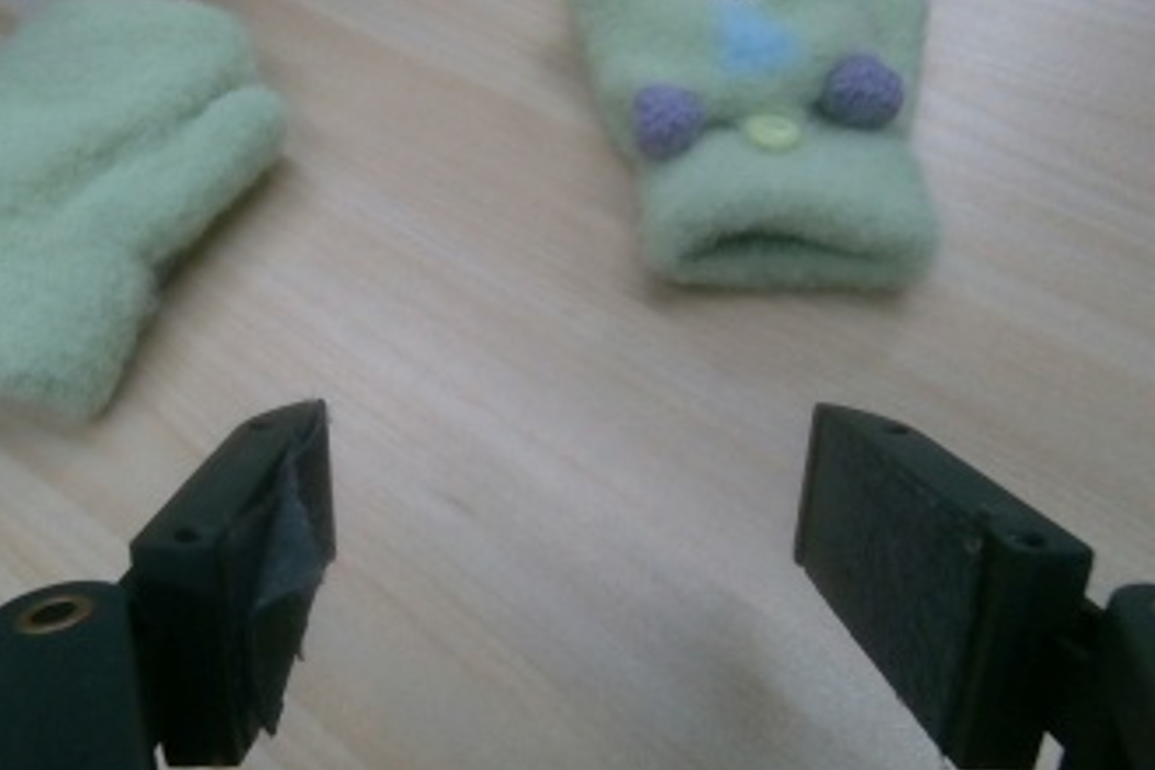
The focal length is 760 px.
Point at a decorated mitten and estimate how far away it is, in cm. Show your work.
Pixel: (750, 75)
Opposite edges: (610, 134), (904, 134)
Size in pixels = 904 - 610 = 294 px
True size ≈ 6.3 cm
Distance from the camera = focal length · true size / size in pixels = 760 · 6.3 / 294 = 16.3 cm
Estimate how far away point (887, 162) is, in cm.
15.7
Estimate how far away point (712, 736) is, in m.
0.12
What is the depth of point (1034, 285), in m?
0.15
